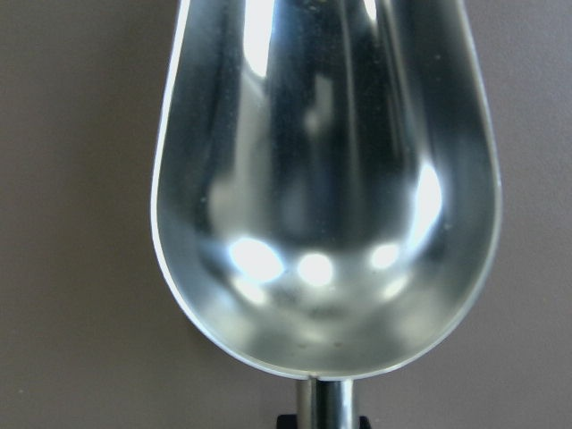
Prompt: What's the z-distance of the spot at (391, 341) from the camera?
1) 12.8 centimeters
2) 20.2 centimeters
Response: 1)

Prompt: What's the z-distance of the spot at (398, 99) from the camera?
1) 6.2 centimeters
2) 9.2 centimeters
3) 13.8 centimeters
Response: 3)

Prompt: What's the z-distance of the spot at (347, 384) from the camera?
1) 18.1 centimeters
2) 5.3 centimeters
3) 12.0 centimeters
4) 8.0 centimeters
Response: 3)

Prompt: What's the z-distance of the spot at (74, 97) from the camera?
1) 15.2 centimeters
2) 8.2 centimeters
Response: 1)

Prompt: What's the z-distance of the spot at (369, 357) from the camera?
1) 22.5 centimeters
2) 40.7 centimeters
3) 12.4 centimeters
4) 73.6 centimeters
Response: 3)

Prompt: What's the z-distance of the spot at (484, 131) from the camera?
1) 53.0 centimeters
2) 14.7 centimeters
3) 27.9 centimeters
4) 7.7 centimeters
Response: 2)

